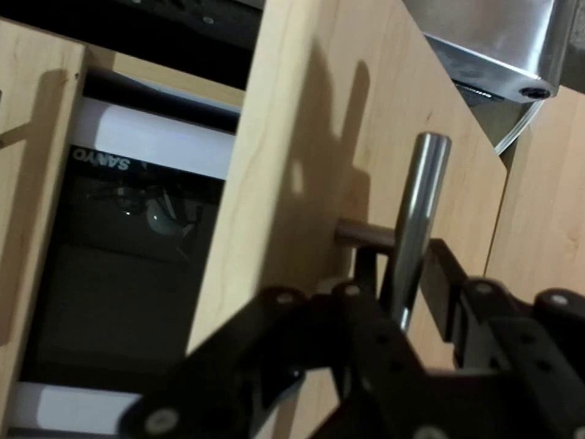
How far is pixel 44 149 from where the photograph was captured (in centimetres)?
34.7

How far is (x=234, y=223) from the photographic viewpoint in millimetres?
133

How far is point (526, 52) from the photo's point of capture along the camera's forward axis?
0.36 m

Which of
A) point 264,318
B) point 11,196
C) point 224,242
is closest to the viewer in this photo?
point 264,318

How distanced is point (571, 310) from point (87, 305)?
1.342 ft

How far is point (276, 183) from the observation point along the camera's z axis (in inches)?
5.03

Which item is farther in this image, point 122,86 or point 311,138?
point 122,86

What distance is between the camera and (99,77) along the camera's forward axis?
0.38m

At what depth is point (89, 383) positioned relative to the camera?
421 mm

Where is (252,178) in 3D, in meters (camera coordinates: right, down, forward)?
(-0.011, -0.012, 0.131)

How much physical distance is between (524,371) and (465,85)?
38.7 centimetres

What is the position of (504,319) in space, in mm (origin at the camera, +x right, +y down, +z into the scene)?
(50, 24, 103)

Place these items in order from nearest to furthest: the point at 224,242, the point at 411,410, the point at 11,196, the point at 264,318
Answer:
the point at 411,410 < the point at 264,318 < the point at 224,242 < the point at 11,196

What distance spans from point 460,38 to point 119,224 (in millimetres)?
335

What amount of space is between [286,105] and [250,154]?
0.02 m

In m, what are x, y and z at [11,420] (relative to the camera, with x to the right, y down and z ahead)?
(-0.232, 0.166, 0.382)

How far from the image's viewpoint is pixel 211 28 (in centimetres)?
41.3

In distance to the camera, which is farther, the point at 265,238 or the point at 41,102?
the point at 41,102

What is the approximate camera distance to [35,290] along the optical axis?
361 millimetres

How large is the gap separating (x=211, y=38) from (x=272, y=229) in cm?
35.4

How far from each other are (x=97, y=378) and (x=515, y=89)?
46.5 centimetres

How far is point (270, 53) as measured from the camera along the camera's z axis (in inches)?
5.11
